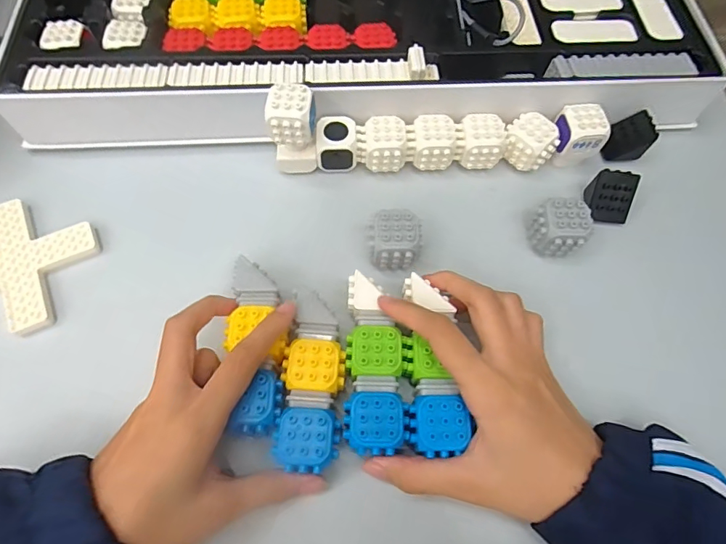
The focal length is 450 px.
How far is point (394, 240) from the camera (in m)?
0.30
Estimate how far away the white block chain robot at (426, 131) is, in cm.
33.6
